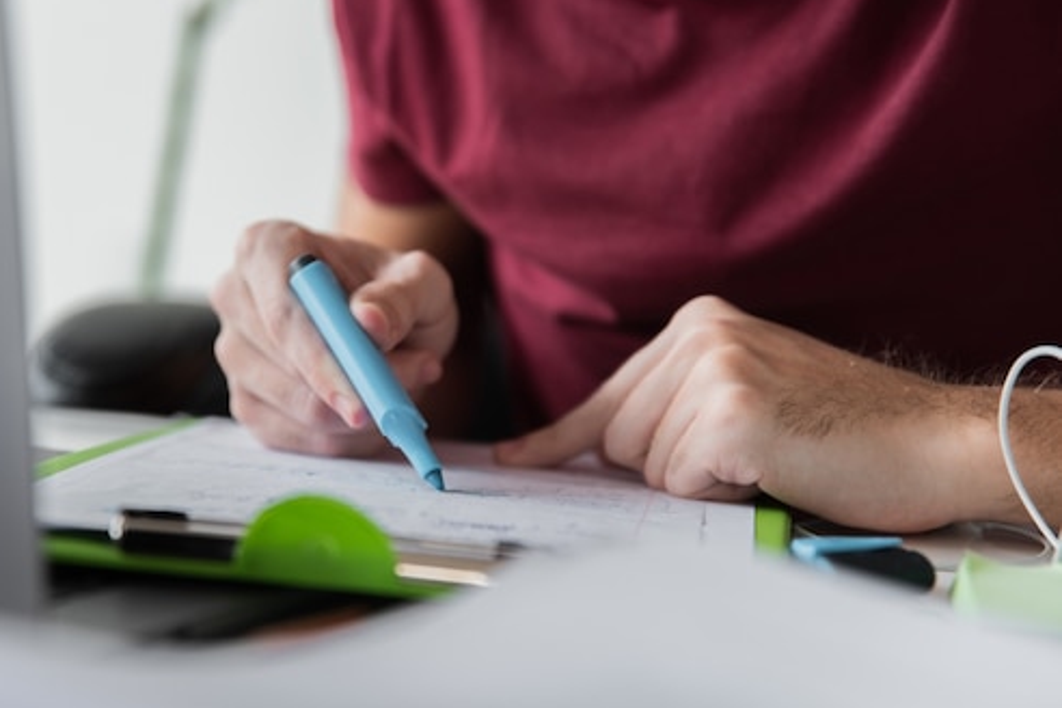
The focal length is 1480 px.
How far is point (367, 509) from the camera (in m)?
0.490
